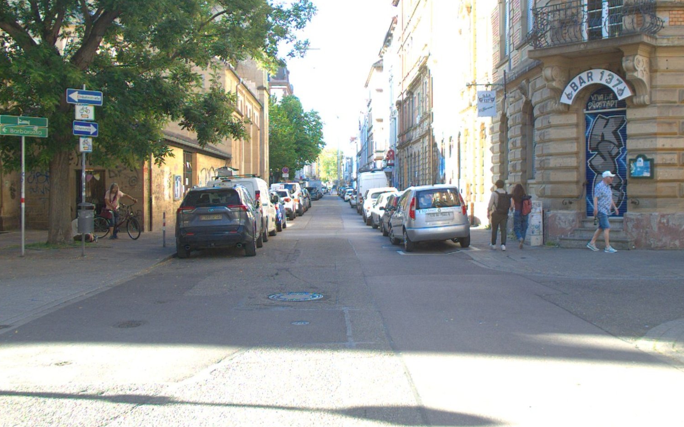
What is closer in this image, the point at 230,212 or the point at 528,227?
the point at 230,212

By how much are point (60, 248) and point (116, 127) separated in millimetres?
3106

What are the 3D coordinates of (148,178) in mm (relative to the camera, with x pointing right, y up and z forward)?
(-6926, 1182, 26493)

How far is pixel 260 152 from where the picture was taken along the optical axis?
6937 centimetres

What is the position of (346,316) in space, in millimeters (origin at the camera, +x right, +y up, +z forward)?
(53, -1180, 8964)

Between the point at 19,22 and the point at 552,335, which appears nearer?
the point at 552,335

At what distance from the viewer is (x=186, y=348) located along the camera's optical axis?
7165 mm

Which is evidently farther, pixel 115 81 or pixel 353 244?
pixel 353 244

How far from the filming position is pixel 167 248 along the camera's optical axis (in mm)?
19314

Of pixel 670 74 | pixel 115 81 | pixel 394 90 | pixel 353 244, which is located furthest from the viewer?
pixel 394 90

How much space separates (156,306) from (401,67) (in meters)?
50.5

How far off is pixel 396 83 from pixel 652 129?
156 ft

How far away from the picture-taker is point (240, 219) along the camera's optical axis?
56.0 ft

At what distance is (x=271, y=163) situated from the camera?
76100 mm

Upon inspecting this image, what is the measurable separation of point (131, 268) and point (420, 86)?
35.2 meters

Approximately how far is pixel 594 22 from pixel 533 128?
3.56 m

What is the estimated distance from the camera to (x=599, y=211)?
662 inches

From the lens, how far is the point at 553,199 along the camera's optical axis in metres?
18.7

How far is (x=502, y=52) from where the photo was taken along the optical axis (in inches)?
980

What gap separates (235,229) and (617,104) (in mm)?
9602

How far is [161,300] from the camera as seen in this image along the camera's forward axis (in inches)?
411

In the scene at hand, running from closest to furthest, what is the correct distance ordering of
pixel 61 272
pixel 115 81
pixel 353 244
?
pixel 61 272, pixel 115 81, pixel 353 244

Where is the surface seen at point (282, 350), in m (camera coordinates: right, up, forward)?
(-0.56, -1.23, 7.04)
